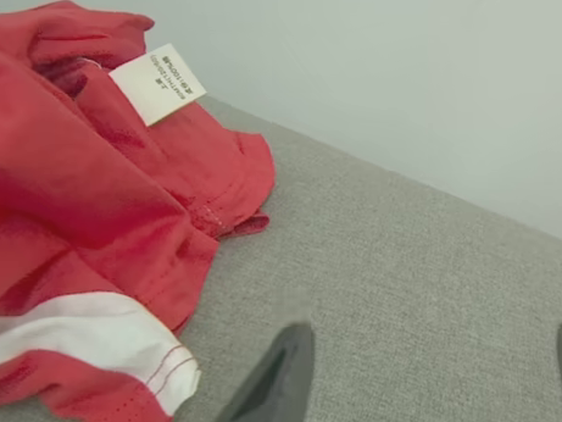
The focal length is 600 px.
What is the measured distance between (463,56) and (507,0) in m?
0.064

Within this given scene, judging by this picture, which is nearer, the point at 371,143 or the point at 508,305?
the point at 508,305

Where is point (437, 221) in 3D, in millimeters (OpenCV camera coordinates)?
(106, 5, 402)

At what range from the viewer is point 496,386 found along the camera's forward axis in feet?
0.858

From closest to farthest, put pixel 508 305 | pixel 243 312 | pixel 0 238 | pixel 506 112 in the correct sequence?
pixel 0 238 → pixel 243 312 → pixel 508 305 → pixel 506 112

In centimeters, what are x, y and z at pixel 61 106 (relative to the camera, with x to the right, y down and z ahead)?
(-7.6, -3.5, 24.6)

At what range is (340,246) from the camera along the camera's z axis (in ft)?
1.122

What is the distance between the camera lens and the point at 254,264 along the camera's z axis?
30.9 centimetres

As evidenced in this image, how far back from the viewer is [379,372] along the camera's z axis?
10.11 inches

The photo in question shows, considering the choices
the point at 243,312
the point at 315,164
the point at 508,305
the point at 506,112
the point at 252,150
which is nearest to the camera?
the point at 243,312

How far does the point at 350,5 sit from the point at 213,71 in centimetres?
16.0

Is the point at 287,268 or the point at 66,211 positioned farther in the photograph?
the point at 287,268

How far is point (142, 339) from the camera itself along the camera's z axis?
8.36 inches

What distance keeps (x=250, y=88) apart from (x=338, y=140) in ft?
0.341

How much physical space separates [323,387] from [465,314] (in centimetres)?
10.4

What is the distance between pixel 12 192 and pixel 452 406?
0.610 feet

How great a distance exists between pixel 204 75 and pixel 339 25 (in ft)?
0.507

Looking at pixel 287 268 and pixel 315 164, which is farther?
pixel 315 164

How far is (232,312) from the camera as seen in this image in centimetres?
27.5

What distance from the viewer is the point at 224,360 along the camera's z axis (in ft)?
0.822

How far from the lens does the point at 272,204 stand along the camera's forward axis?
1.202 ft

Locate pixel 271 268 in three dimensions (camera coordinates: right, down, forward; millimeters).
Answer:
(-4, 29, 308)

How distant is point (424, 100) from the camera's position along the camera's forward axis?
0.620 m
